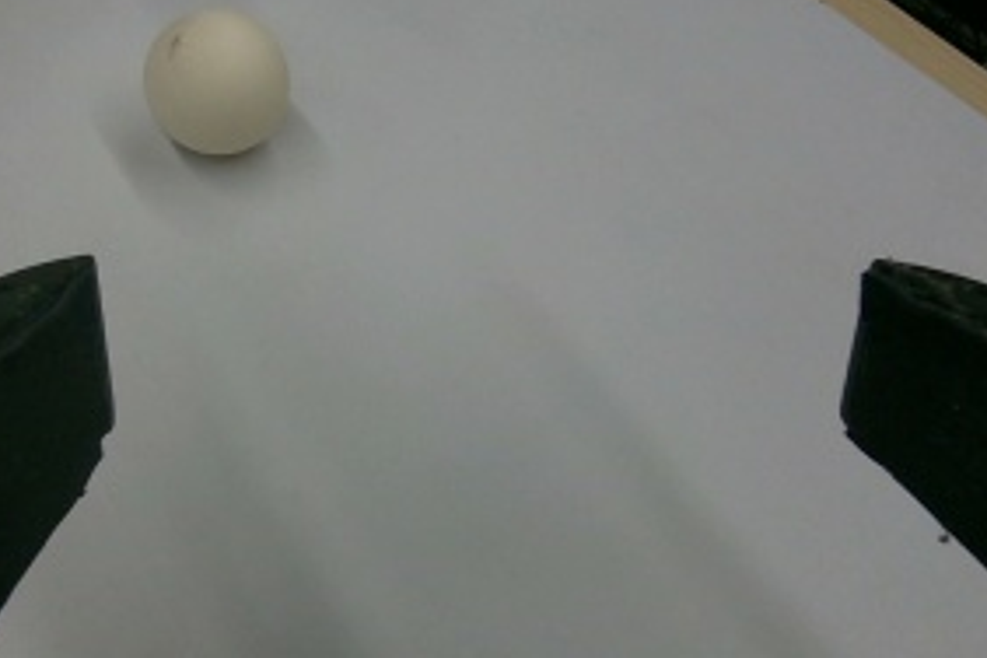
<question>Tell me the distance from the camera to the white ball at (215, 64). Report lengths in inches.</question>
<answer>Approximately 7.6 inches.</answer>
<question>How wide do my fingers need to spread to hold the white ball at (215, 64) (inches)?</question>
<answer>Approximately 1.4 inches.</answer>
